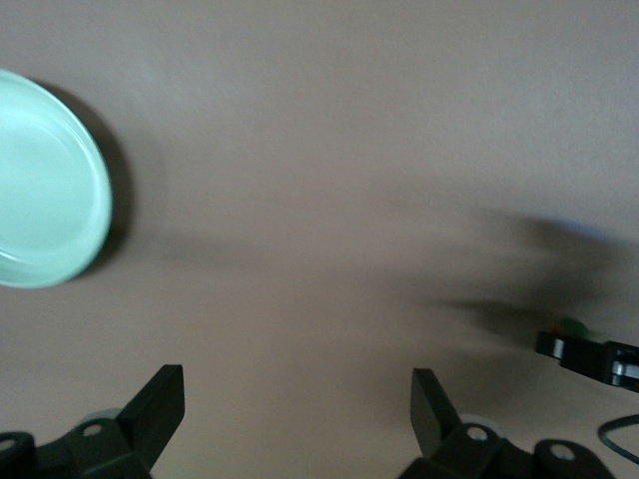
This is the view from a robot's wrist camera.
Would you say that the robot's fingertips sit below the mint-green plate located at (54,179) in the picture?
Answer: yes
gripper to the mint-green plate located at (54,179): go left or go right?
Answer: left
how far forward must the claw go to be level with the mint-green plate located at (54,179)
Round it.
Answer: 22 cm
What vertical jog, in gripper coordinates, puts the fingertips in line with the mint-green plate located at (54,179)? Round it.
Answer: up 11 cm
